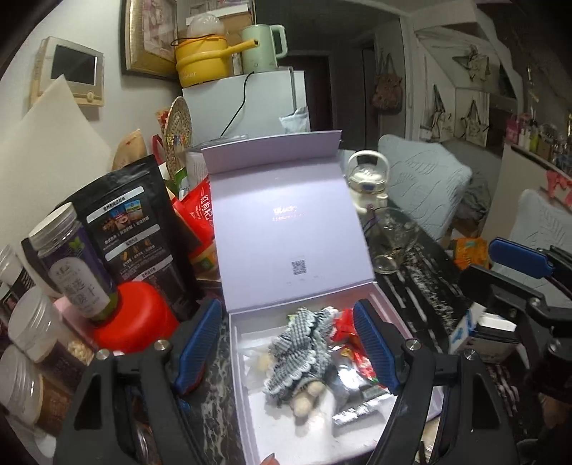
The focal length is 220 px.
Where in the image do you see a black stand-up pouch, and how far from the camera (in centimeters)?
(136,229), 23.2 centimeters

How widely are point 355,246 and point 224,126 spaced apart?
75.6 centimetres

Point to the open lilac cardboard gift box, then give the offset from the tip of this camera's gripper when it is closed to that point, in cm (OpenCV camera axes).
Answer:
(243, 386), offset (-5.1, 14.6, 9.8)

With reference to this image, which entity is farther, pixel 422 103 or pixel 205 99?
pixel 422 103

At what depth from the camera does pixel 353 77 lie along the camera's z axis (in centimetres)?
238.8

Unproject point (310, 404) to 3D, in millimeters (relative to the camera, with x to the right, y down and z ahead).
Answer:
(28, 172, 186)

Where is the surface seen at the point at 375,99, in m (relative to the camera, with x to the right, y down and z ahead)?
(0.916, -1.440, 1.751)

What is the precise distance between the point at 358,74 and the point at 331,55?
0.853 metres

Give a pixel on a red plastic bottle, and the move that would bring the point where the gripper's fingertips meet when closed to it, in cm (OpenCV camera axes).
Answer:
[132, 315], offset (-15.3, 3.9, 4.3)

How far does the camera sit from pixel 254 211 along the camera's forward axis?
1.070 feet

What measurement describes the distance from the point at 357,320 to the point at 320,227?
229 mm

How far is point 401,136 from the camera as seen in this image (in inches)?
65.61

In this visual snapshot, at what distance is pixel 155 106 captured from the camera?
0.594 metres

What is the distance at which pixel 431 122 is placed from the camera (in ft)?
4.565

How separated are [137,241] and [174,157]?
0.335 metres

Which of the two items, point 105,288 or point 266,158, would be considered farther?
point 266,158

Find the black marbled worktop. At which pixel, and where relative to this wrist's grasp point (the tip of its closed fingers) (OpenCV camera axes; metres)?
[411,272], offset (0.259, 0.027, 0.262)

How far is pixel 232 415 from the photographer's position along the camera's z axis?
212 mm

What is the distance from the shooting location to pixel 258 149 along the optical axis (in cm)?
32.1

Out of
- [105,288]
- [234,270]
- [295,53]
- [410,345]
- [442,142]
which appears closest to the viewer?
[410,345]

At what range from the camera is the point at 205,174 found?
1.446 feet
